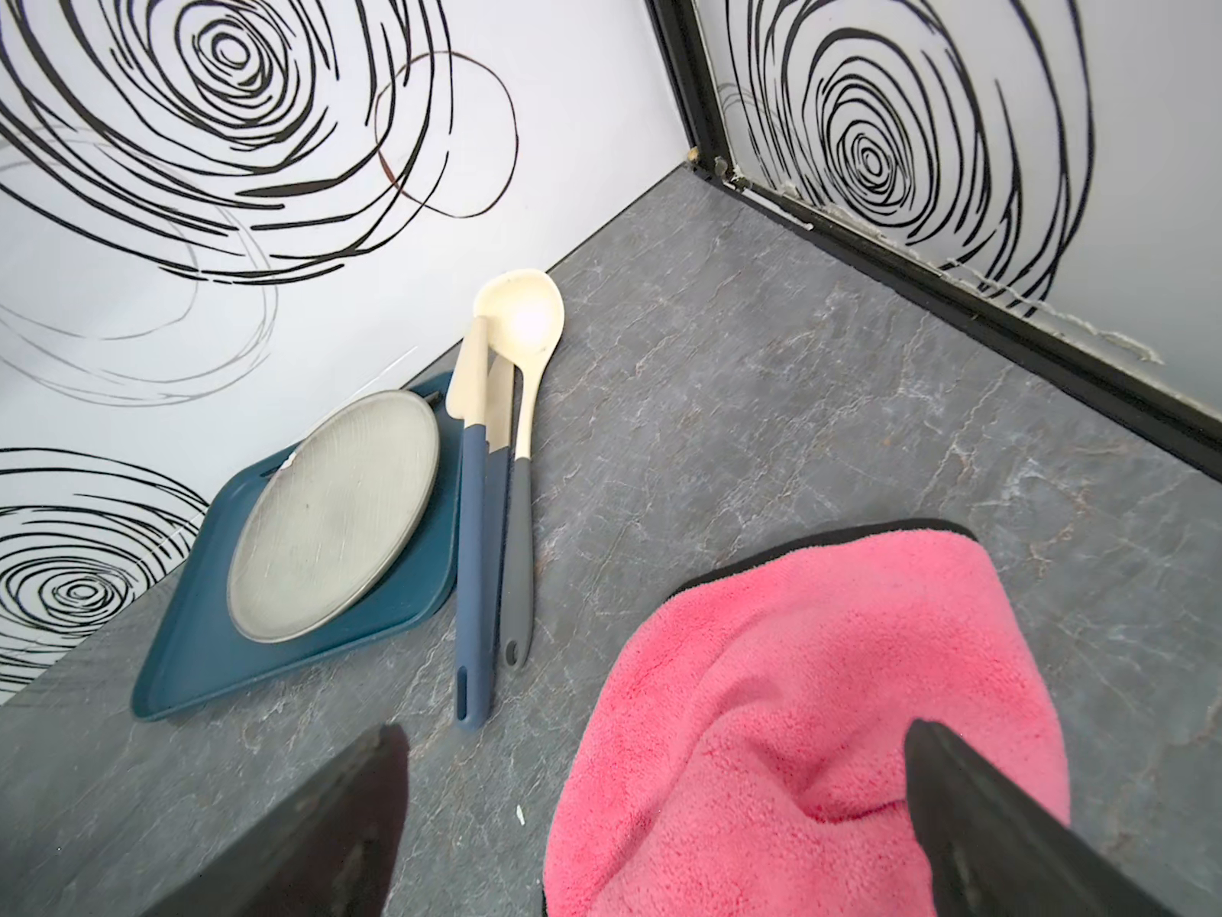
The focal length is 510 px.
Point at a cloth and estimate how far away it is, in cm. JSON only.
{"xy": [813, 675], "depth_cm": 19.2}
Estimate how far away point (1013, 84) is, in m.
0.255
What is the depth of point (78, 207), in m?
0.366
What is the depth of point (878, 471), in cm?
27.3
